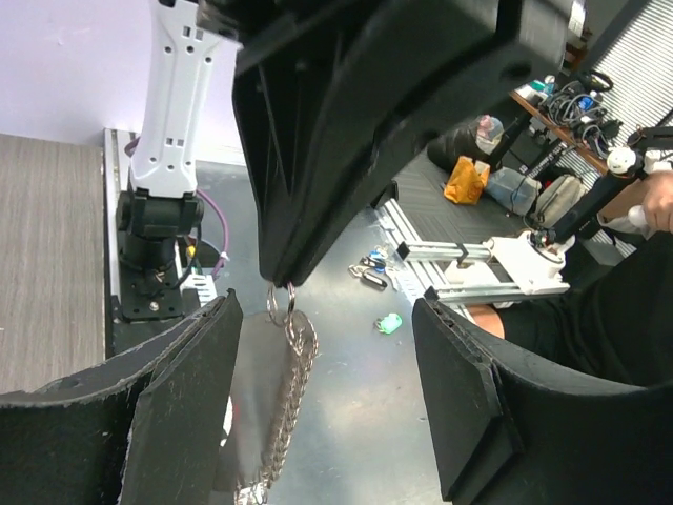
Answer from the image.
Question: Does point (263, 116) or point (427, 205) sit farther from the camera? Reply in plain English.
Answer: I think point (427, 205).

Question: Does point (281, 344) or point (44, 344) sit farther from the camera? Reply in plain English.
Answer: I think point (44, 344).

Question: Does point (575, 182) or point (567, 216) sit farther from the camera? Reply in plain English.
Answer: I think point (575, 182).

Question: In this picture, how far from the camera is point (211, 22)? Report lengths in mm. Reply in plain English.
Answer: Somewhere near 136 millimeters.

Question: If you measured straight from point (427, 205) to point (281, 344) with a ruler, what would you get? Report lengths in mm. Reply in plain English.
Answer: Estimated: 2814 millimeters.

Question: Not the pixel distance, the real one: how far is point (211, 22) from point (575, 182)? Report lengths in mm. Reply in plain English.
Answer: I'd say 3953 millimeters.

